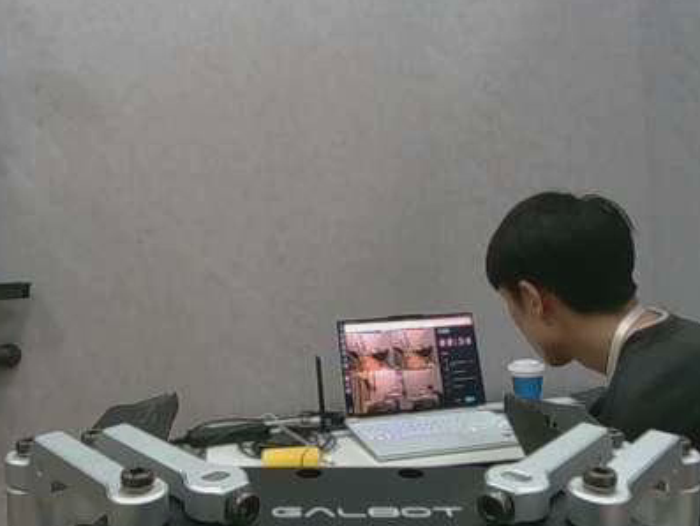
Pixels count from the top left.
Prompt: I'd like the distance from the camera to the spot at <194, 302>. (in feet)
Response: 5.8 feet.

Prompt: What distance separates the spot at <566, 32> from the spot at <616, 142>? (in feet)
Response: 1.1 feet.

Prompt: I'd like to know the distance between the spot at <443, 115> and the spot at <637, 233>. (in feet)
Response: 2.1 feet.

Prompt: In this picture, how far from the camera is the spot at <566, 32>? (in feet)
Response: 6.4 feet.

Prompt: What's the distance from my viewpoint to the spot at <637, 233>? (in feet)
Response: 6.4 feet.

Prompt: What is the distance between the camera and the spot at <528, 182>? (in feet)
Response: 6.3 feet.

